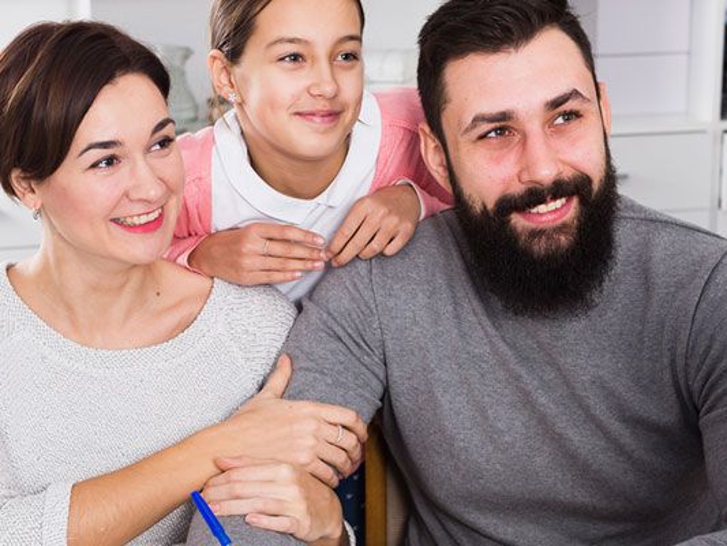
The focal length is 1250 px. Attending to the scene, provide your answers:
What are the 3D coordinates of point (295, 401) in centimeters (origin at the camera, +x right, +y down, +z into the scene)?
(-8, 16, 153)

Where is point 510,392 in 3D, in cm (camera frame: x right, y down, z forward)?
(19, 15, 157)

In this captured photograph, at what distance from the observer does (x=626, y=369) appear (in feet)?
5.05

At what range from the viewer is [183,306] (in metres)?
1.68

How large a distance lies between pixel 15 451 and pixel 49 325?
164 mm

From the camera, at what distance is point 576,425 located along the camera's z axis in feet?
5.08

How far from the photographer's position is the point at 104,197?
152cm

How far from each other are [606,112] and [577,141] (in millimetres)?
110

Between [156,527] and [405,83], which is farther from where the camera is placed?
[405,83]

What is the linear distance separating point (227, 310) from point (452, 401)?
1.07 ft

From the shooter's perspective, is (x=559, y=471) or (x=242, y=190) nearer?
(x=559, y=471)

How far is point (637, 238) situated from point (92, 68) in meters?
0.70

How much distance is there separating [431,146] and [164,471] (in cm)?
56

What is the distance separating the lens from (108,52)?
1539mm

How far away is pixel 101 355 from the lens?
1620 millimetres

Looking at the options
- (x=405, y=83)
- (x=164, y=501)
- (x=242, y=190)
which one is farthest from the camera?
(x=405, y=83)

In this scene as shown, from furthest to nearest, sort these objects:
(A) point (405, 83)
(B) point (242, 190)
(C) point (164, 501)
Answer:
(A) point (405, 83), (B) point (242, 190), (C) point (164, 501)

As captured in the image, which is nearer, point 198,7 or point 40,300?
point 40,300

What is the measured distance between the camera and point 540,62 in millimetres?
1552

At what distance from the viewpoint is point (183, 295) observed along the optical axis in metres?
1.69

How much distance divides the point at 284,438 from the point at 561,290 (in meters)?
0.38

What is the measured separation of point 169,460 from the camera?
150 cm

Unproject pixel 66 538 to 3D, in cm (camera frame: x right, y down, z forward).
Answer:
(-34, 30, 145)
